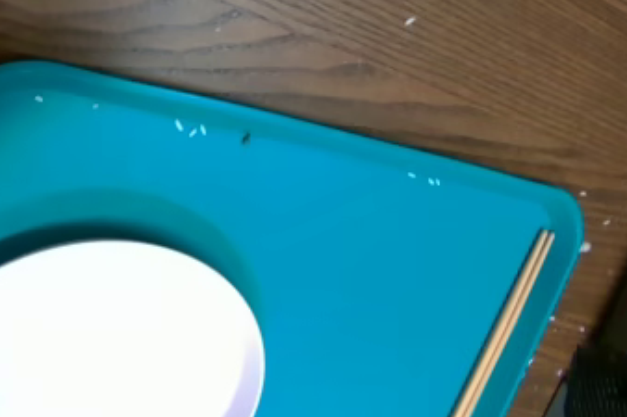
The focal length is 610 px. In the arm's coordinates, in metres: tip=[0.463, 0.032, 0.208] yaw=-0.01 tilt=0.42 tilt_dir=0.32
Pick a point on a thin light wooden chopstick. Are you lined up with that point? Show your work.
Thin light wooden chopstick: pixel (499, 334)
Going straight down, the gripper lands at: (105, 92)
Error right in the image: about 0.260 m
Error up in the image: about -0.201 m
Image right, in the arm's axes = (cos(yaw), sin(yaw)) = (cos(-0.01), sin(-0.01)) = (1.000, -0.010)
Image up, in the arm's axes = (-sin(yaw), cos(yaw)) = (0.010, 1.000)
Move = error right * image right + error up * image up = 0.260 * (1.000, -0.010) + (-0.201) * (0.010, 1.000) = (0.258, -0.204) m
Target = tip + move = (0.463, 0.032) + (0.258, -0.204) = (0.721, -0.172) m
Length of the move = sqrt(0.258^2 + (-0.204)^2) = 0.329 m
Lined up (within 0.02 m)? 0.329 >= 0.02, so no
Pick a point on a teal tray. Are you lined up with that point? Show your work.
Teal tray: pixel (368, 234)
Going straight down, the gripper lands at: (105, 92)
Error right in the image: about 0.145 m
Error up in the image: about -0.101 m
Image right, in the arm's axes = (cos(yaw), sin(yaw)) = (cos(-0.01), sin(-0.01)) = (1.000, -0.010)
Image up, in the arm's axes = (-sin(yaw), cos(yaw)) = (0.010, 1.000)
Move = error right * image right + error up * image up = 0.145 * (1.000, -0.010) + (-0.101) * (0.010, 1.000) = (0.144, -0.102) m
Target = tip + move = (0.463, 0.032) + (0.144, -0.102) = (0.607, -0.070) m
Length of the move = sqrt(0.144^2 + (-0.102)^2) = 0.176 m
Lined up (within 0.02 m)? 0.176 >= 0.02, so no
